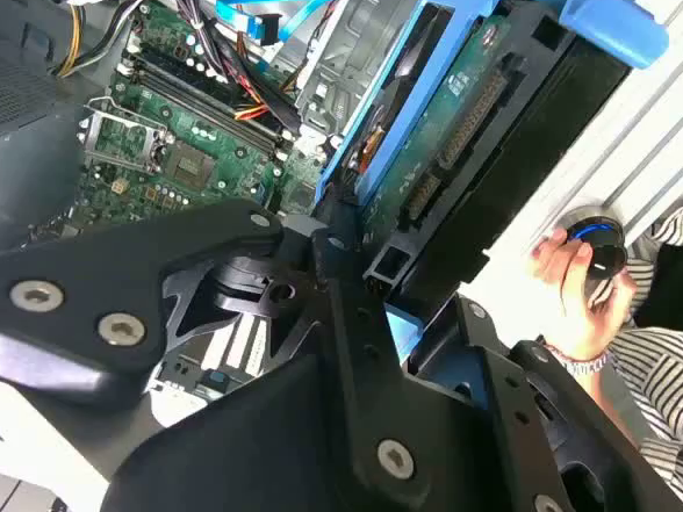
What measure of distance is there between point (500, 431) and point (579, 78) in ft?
0.227

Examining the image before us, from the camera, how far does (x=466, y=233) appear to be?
0.365ft

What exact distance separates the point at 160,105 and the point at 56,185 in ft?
0.402

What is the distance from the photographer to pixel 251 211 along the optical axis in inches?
4.40

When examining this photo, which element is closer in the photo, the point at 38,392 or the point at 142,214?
the point at 38,392

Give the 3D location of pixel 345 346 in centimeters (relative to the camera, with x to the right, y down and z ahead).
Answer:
(0.1, 1.6, 7.9)

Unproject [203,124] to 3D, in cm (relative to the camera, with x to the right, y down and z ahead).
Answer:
(-12.7, -12.1, 42.7)

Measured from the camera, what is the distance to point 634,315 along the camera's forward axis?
754mm

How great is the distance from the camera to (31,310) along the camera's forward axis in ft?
0.203

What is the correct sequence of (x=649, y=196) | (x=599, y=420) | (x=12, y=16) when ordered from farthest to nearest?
(x=649, y=196), (x=12, y=16), (x=599, y=420)

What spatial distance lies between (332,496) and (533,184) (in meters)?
0.078

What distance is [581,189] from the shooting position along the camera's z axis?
464 millimetres

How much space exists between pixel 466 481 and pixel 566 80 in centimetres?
7.7

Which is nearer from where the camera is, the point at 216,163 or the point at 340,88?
the point at 340,88

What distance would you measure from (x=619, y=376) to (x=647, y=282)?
0.165 m

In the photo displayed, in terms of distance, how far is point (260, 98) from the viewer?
0.345m

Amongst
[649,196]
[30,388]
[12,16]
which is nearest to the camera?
[30,388]

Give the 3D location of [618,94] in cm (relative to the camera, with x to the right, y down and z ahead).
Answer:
(25.4, -14.8, 41.5)

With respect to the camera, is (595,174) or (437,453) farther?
(595,174)

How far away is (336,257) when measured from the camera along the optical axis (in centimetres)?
11.7

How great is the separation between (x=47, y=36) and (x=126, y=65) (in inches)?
3.27

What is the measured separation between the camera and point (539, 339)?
559 millimetres

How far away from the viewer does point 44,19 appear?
397 mm
